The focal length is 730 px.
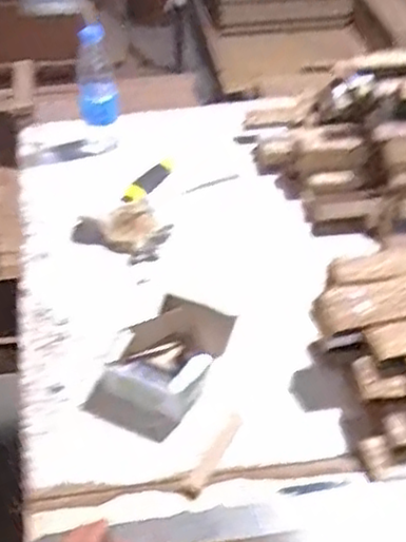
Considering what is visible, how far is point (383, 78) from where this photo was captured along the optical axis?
108.4 cm

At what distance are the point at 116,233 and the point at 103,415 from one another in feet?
0.98

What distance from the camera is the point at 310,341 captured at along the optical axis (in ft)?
3.04

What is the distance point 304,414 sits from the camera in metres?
0.85

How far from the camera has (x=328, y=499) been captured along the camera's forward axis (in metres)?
0.74

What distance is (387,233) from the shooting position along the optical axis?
102.0 cm

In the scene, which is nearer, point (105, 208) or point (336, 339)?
point (336, 339)

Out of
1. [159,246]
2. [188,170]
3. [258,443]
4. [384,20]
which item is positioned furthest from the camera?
[384,20]

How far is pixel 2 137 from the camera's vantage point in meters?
2.00

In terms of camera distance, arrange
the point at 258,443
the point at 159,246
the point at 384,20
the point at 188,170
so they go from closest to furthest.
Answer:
the point at 258,443, the point at 159,246, the point at 188,170, the point at 384,20

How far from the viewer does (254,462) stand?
0.79 m

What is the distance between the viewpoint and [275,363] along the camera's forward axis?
2.914 feet

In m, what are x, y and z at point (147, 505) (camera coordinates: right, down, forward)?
(-0.058, 0.242, 0.747)

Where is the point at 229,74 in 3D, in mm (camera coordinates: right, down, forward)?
(87, -657, 2457)

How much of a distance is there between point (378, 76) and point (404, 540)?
0.68m

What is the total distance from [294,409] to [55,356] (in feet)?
0.98

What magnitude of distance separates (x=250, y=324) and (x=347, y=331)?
0.15 meters

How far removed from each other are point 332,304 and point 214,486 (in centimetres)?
24.6

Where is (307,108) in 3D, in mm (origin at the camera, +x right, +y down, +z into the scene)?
(168, -263, 1194)

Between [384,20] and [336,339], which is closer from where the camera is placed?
[336,339]

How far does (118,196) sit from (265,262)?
0.850ft

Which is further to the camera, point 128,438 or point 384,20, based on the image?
point 384,20

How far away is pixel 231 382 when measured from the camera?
2.816 feet
